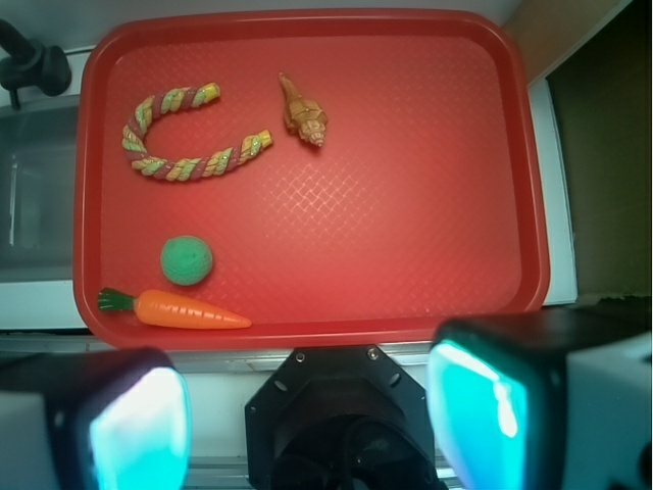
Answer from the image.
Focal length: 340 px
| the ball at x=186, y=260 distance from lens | 0.246 metres |
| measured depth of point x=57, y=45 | 0.296 metres |
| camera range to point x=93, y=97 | 0.283 metres |
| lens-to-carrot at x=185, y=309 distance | 0.259 metres |
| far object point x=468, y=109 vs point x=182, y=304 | Point x=468, y=109 |
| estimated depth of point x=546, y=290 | 0.279 metres |
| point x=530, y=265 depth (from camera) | 0.285 metres |
